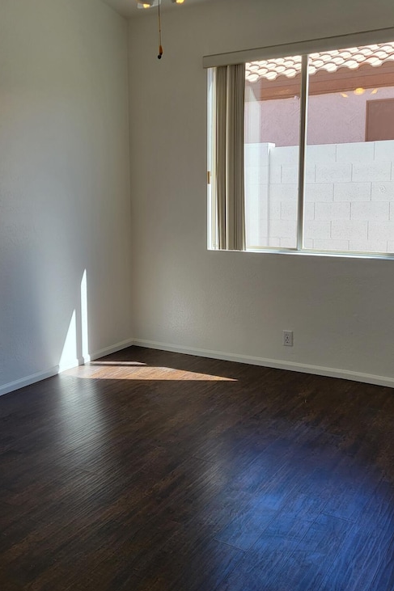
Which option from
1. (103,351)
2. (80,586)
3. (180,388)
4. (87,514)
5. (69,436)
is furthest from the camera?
(103,351)

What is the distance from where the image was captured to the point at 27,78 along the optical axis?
378cm

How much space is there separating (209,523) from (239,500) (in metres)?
0.23

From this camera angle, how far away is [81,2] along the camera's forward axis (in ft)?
13.7

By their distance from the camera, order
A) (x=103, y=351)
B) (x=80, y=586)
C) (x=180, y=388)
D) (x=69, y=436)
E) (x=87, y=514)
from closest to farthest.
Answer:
(x=80, y=586), (x=87, y=514), (x=69, y=436), (x=180, y=388), (x=103, y=351)

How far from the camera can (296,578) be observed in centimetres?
200

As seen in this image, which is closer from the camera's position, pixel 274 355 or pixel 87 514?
pixel 87 514

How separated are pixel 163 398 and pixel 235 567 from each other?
1.78 meters

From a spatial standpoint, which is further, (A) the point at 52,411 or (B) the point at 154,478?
(A) the point at 52,411

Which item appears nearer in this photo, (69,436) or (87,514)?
(87,514)

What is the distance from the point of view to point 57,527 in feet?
7.51

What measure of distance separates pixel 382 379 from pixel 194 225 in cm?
200

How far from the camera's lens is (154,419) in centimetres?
340

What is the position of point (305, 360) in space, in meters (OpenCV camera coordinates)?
(0.87, 0.53, 4.29)

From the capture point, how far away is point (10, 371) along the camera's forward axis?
3880 mm

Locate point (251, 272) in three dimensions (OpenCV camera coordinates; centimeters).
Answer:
(45, -20, 443)

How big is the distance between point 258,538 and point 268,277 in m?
2.44

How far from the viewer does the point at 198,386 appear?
4019 millimetres

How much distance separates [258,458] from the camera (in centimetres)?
289

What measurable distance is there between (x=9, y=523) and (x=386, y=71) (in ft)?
12.0

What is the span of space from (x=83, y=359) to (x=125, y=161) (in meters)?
1.86

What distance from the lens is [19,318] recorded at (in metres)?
3.90

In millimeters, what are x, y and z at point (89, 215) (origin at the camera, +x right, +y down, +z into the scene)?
(-923, -688, 4501)
